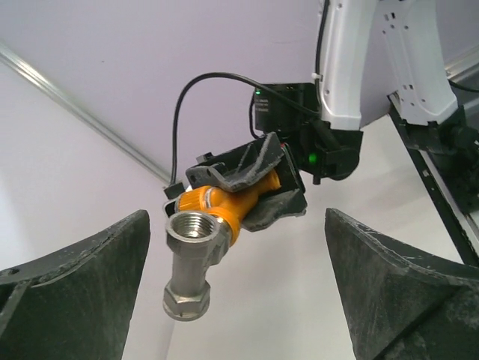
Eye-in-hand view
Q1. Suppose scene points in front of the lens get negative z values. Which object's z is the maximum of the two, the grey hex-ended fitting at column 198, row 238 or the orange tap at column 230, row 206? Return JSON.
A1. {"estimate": "the grey hex-ended fitting"}

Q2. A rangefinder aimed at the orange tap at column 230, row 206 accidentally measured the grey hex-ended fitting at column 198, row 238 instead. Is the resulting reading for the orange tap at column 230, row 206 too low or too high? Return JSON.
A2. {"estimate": "too low"}

